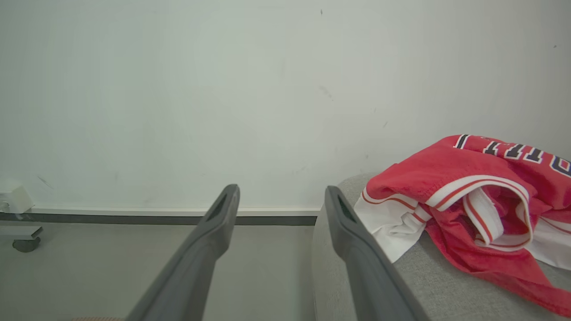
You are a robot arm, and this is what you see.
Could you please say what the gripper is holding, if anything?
Nothing; the gripper is empty.

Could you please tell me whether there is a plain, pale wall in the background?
Yes, there is a plain, pale wall in the background.

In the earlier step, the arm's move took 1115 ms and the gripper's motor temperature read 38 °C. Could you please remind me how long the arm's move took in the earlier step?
The arm's move took 1115 ms.

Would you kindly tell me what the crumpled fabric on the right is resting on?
The crumpled red and white fabric is resting on a grey, rounded piece of furniture.

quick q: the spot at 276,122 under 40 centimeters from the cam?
No

